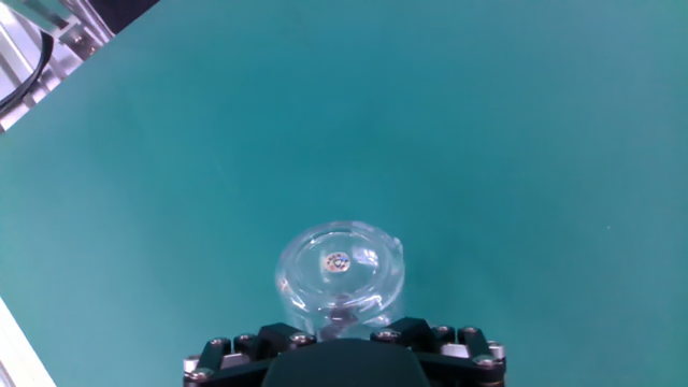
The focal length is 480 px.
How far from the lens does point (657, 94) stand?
40.2 centimetres

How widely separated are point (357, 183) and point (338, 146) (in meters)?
0.037

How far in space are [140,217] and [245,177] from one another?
0.102 m

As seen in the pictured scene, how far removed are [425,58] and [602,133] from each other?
16.1 centimetres

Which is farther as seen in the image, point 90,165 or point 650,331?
point 90,165

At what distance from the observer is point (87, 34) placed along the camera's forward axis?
0.457 meters

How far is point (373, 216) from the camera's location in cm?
41.5

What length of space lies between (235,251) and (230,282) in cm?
2.7

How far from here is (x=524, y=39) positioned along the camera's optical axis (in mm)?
422

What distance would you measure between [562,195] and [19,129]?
49.8 cm

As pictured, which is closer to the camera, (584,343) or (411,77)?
(584,343)

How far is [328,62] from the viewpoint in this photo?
0.439 metres

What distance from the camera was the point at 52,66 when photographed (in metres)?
0.475

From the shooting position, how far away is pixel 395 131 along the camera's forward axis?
16.67 inches

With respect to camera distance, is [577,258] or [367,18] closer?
[577,258]

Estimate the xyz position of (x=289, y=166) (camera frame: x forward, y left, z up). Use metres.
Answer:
(0.430, 0.052, 0.030)

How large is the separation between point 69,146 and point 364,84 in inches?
11.08

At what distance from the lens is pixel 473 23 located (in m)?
0.429

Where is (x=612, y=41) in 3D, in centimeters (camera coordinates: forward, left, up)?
(41.2, -22.4, 13.5)

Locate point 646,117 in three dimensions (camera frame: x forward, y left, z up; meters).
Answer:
(0.400, -0.245, 0.068)

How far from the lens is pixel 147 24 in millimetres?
464
